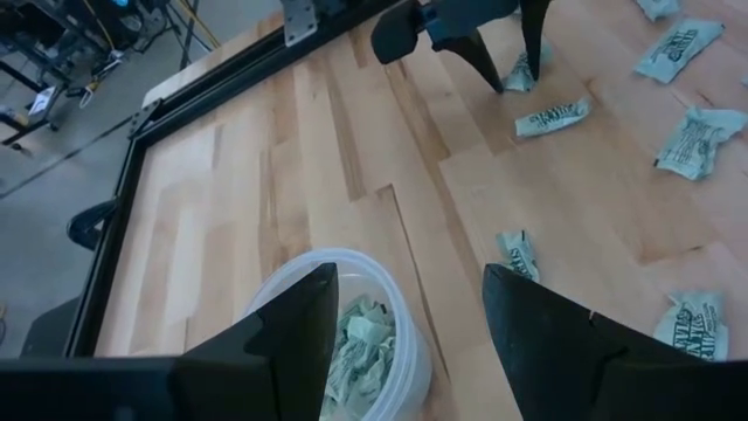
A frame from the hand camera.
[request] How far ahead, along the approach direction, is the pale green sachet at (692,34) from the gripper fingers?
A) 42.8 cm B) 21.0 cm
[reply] B)
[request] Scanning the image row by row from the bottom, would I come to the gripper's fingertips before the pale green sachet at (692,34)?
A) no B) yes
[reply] B)
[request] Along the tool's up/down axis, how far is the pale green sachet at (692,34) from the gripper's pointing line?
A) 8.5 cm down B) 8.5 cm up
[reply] B)
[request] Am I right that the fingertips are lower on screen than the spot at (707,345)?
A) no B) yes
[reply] A)
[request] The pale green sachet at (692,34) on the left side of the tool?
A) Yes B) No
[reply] B)
